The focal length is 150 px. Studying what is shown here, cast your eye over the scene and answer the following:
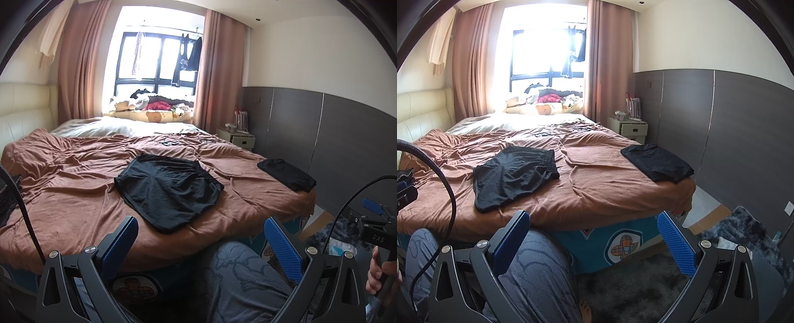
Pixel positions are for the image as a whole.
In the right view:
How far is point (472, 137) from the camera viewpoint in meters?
1.028

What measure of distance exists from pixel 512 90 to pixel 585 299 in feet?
9.837

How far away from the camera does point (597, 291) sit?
52.5cm

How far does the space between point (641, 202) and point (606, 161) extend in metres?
0.268

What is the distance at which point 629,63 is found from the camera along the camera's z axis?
1.844 m

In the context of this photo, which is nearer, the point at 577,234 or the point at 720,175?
the point at 577,234

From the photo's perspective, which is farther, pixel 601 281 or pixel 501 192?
pixel 601 281

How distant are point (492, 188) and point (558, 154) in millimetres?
376

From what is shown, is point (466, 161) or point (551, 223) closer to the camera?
point (551, 223)

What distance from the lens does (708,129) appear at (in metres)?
1.118

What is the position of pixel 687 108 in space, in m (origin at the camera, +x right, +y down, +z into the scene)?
(0.956, -0.625, 1.288)

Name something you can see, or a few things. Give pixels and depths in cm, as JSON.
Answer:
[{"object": "black shorts", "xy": [513, 174], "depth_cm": 50.1}, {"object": "folded black garment", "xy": [657, 162], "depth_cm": 63.1}]

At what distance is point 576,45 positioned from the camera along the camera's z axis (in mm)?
1902

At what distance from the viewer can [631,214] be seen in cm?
46.0

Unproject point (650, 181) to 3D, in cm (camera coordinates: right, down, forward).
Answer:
(20.7, 4.4, 54.0)

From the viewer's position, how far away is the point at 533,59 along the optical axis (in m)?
2.116

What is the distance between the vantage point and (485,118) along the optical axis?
145.0 cm

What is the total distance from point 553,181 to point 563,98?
1922 mm
